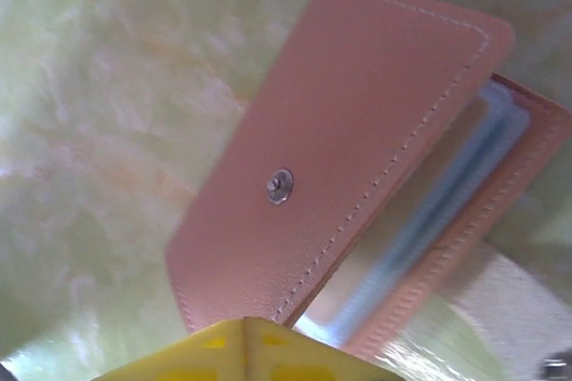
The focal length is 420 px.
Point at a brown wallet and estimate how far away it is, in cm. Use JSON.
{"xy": [366, 116], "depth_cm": 10.3}
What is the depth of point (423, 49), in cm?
9.5
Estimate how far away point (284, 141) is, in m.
0.123
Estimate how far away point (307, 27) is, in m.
0.129
